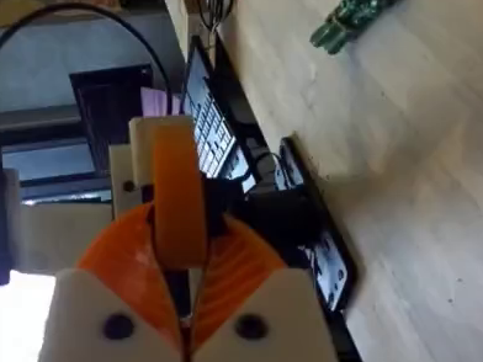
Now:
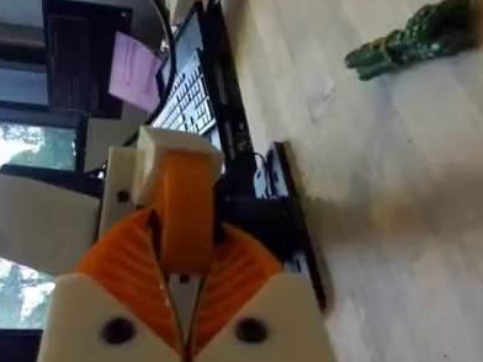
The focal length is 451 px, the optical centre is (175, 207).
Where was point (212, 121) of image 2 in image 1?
[232, 139]
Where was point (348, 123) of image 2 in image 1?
[334, 98]
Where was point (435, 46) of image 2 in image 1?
[374, 2]
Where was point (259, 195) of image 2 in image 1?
[281, 189]
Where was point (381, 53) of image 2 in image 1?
[335, 24]
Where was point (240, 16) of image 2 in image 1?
[235, 38]
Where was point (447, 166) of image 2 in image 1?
[416, 105]
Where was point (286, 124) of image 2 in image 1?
[290, 119]
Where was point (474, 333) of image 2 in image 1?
[476, 249]
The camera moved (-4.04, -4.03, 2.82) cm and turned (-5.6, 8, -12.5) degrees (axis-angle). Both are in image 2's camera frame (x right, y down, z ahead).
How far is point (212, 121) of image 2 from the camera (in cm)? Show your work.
In image 1: (232, 139)
Lens distortion: small
Corrected for the turn = (232, 139) rotated by (5.6, -8, 12.5) degrees = (188, 102)
Parallax in x = 188 - 212 = -24 px
Pixels from centre = 188 - 175 = 13 px
Depth = (focal length * move right - pixels from centre * move ahead) / parallax = (451 * (-4.04) - 13 * 2.82) / (-24) = (-1822.04 - 36.66) / (-24) = -1858.7 / (-24) = 77.4 cm
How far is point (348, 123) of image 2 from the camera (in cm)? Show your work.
In image 1: (334, 98)
Lens distortion: small
Corrected for the turn = (334, 98) rotated by (5.6, -8, 12.5) degrees = (293, 86)
Parallax in x = 293 - 348 = -55 px
Pixels from centre = 293 - 175 = 118 px
Depth = (focal length * move right - pixels from centre * move ahead) / parallax = (451 * (-4.04) - 118 * 2.82) / (-55) = (-1822.04 - 332.76) / (-55) = -2154.8 / (-55) = 39.2 cm
